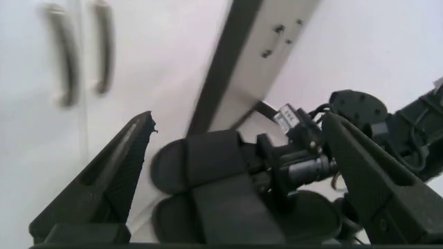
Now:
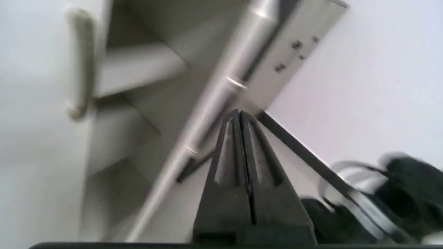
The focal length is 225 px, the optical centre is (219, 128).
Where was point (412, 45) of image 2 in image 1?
[397, 13]
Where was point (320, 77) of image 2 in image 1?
[312, 58]
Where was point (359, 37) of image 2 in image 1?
[344, 13]
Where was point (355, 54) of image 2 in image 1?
[342, 30]
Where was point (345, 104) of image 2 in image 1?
[340, 82]
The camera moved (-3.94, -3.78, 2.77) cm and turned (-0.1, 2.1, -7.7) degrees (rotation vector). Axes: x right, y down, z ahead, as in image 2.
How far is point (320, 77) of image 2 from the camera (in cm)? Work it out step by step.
In image 1: (312, 58)
Lens distortion: small
Without the rotation = (312, 58) rotated by (0.1, -2.1, 7.7) degrees = (311, 71)
Parallax in x = 311 - 320 = -9 px, too small to triangulate
Depth by eye ≈ 118.8 cm
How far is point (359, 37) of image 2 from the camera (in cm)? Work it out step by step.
In image 1: (344, 13)
Lens distortion: small
Without the rotation = (344, 13) rotated by (0.1, -2.1, 7.7) degrees = (347, 32)
Parallax in x = 347 - 359 = -12 px
Pixels from centre = 347 - 219 = 128 px
Depth = (focal length * move right - pixels from centre * move ahead) / parallax = (225 * (-3.94) - 128 * 2.77) / (-12) = (-886.5 - 354.56) / (-12) = -1241.06 / (-12) = 103.4 cm
